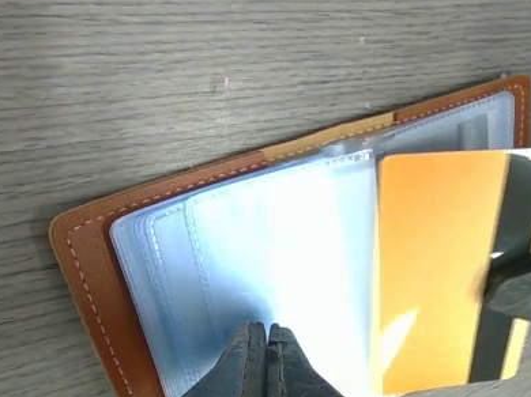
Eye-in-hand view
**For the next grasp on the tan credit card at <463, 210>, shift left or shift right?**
right

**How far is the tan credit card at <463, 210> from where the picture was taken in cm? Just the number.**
15.7

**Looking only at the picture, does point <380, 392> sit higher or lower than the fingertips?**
lower

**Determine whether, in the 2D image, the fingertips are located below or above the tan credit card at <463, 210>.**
below

